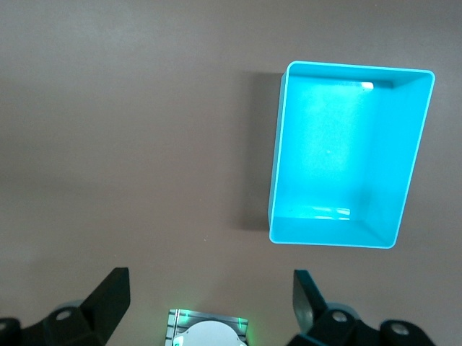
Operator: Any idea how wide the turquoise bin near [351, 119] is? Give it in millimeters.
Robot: 240 millimeters
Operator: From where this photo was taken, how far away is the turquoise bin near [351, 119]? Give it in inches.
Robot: 22.2 inches
